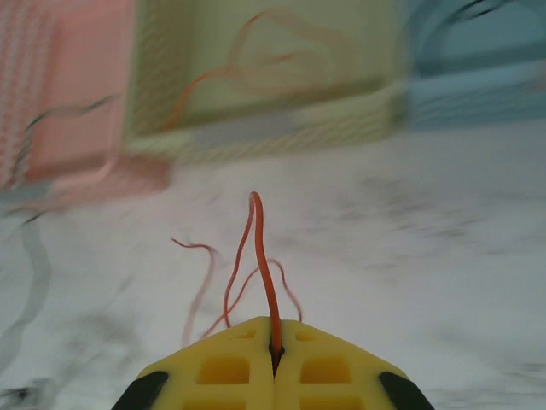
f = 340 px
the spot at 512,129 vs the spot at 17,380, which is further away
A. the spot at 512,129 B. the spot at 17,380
B
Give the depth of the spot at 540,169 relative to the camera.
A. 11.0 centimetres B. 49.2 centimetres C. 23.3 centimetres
C
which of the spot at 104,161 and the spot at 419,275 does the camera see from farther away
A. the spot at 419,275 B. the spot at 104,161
B
